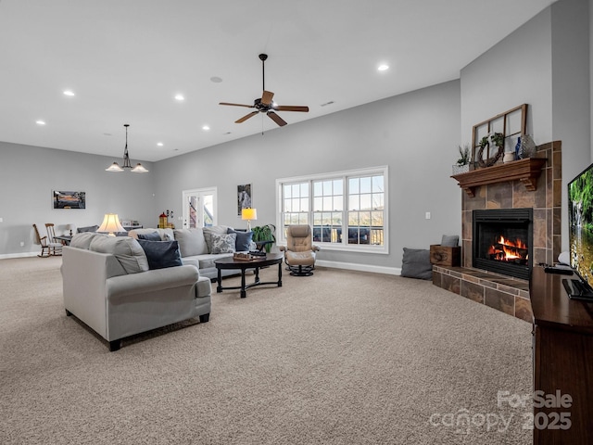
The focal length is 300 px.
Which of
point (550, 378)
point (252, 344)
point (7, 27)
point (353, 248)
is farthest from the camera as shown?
point (353, 248)

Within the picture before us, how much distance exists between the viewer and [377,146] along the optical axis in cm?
580

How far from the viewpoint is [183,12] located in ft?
10.5

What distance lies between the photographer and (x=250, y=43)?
379 centimetres

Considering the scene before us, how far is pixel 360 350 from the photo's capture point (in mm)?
2465

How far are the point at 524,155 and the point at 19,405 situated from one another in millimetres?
4873

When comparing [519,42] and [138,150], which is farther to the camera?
[138,150]

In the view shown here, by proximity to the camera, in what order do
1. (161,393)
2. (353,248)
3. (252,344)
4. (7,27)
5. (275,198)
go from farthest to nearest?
(275,198) > (353,248) > (7,27) > (252,344) > (161,393)

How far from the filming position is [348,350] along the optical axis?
2471 millimetres

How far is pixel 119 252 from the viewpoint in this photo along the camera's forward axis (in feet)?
8.79

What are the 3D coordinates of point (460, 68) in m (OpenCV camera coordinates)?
(2.48, -2.32, 4.54)

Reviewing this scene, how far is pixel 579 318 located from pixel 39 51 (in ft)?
19.0

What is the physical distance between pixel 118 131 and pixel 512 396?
28.4ft

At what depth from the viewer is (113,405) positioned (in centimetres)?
178

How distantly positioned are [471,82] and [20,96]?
741cm

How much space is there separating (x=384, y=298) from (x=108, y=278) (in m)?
3.14

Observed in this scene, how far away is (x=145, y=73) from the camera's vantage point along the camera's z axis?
4520mm

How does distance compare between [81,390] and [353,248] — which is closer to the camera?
[81,390]

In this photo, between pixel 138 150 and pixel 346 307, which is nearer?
pixel 346 307

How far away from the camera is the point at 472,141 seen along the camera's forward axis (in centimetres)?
433

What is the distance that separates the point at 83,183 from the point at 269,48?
339 inches

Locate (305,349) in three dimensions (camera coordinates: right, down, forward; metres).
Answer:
(0.07, 1.06, 2.52)

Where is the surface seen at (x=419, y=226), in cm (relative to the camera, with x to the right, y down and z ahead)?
(218, 7, 535)
